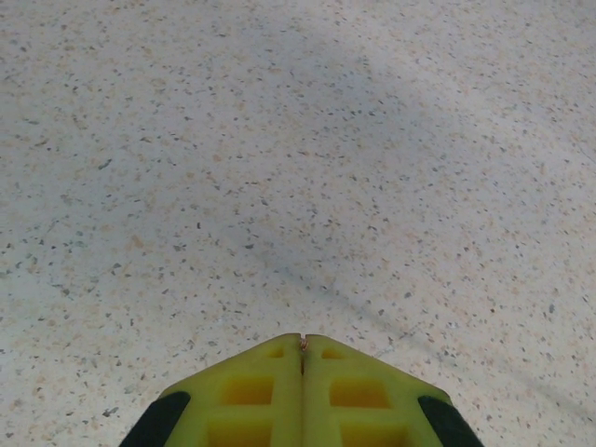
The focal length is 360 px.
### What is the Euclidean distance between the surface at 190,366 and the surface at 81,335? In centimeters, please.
It's about 5 cm.

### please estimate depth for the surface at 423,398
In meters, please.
Estimated at 0.06 m.

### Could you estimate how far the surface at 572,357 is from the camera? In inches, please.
About 8 in.

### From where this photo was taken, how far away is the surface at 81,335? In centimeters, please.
It's about 17 cm away.

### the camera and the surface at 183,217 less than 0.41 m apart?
Yep

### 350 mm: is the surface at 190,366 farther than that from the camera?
Nope

